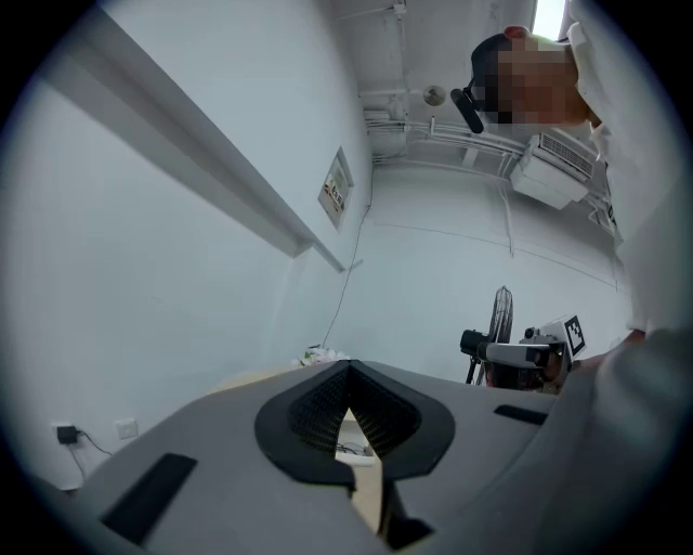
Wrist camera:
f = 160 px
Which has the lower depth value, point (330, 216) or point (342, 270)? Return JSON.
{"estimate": "point (330, 216)"}
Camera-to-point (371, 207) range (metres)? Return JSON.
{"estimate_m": 2.04}
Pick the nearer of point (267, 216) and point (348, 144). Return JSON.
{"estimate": "point (267, 216)"}
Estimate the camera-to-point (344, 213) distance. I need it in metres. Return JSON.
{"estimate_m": 1.52}
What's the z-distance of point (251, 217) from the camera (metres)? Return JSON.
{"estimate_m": 0.74}
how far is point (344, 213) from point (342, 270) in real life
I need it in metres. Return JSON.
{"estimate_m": 0.63}
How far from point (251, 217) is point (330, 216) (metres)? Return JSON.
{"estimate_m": 0.72}
